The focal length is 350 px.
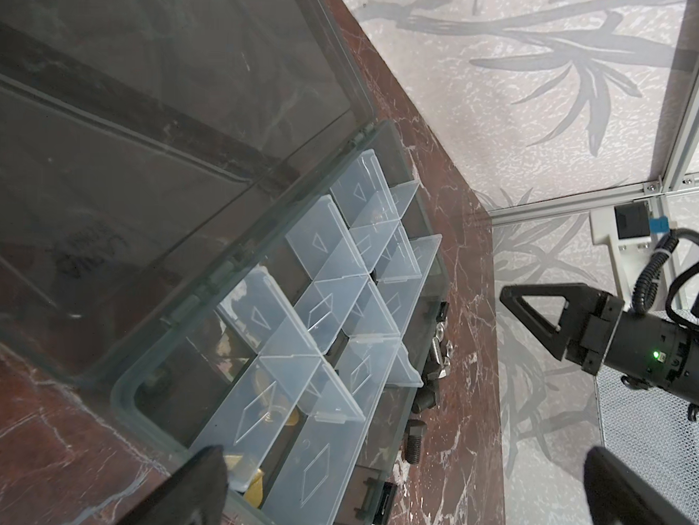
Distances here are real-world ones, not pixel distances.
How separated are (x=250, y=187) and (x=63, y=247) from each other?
0.362 ft

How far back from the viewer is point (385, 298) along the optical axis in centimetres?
34.6

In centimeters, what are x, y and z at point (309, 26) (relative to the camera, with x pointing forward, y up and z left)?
(32.9, 19.8, 3.3)

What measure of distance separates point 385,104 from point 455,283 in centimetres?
29.8

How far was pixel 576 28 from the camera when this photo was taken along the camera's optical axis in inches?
16.21

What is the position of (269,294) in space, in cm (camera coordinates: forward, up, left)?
(19.7, -1.6, 4.0)

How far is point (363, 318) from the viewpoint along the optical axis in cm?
29.7

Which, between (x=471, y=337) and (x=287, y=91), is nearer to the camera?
(x=287, y=91)

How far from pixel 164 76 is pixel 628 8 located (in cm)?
50.2

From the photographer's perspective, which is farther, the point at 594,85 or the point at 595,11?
the point at 594,85

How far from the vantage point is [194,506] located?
86mm

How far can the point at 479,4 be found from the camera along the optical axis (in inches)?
15.99

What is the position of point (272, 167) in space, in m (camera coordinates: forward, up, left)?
(0.279, 0.066, 0.054)

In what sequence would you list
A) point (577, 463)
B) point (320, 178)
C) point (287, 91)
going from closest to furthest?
point (320, 178) → point (287, 91) → point (577, 463)

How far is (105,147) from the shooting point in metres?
0.196

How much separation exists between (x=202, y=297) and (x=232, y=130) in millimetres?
127

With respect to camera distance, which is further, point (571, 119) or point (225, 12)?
point (571, 119)

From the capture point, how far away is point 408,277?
13.56 inches

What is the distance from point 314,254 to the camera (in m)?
0.274

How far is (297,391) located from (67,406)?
0.096m

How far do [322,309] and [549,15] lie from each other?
43.9cm

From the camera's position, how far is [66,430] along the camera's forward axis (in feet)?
0.563

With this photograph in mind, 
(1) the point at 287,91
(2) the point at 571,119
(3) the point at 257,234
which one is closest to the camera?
(3) the point at 257,234
